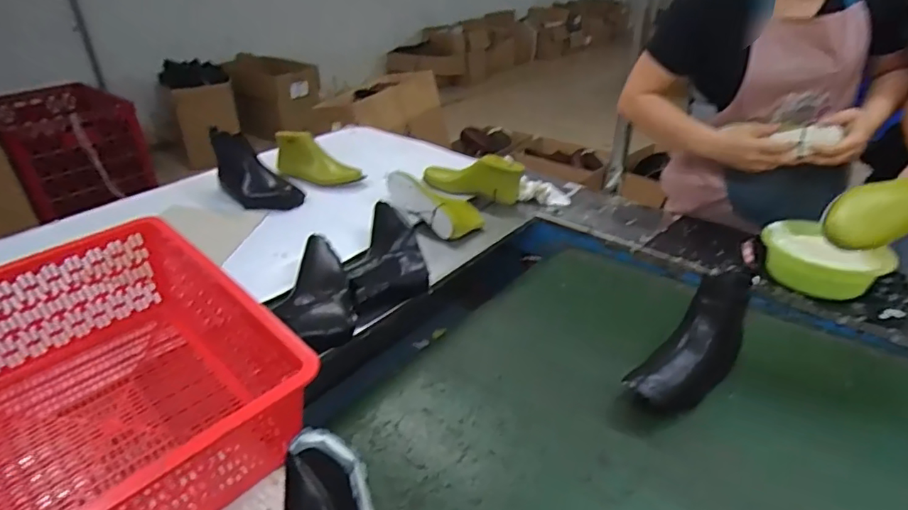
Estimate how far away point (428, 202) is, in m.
1.11
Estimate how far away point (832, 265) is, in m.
0.91
